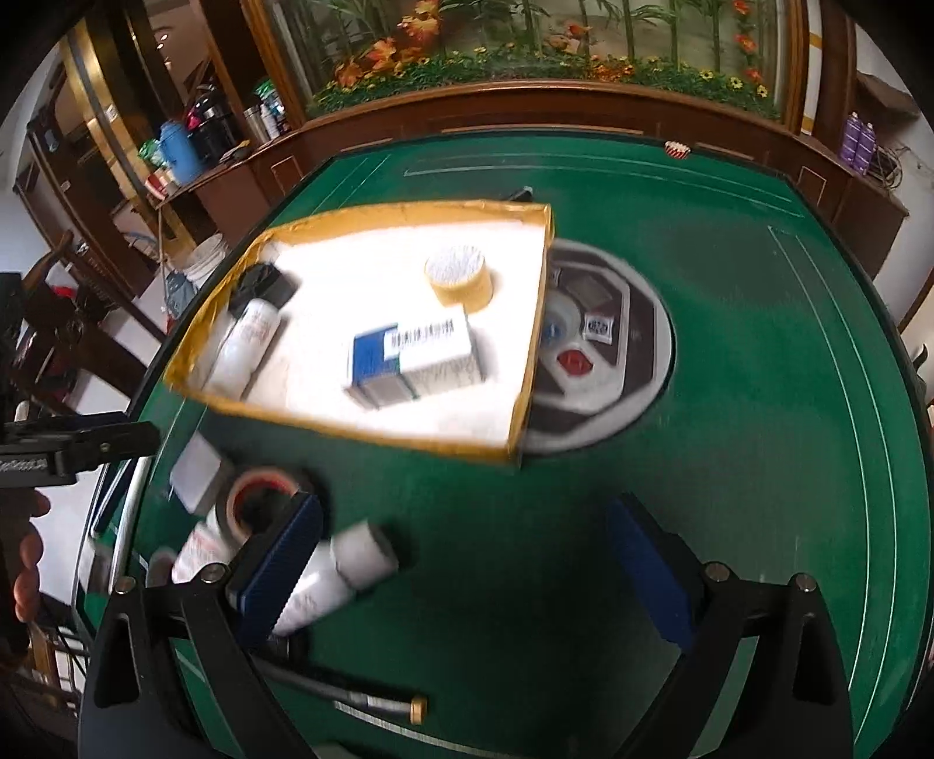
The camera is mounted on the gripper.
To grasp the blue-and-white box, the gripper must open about 4 centimetres.
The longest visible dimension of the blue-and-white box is 7 centimetres.
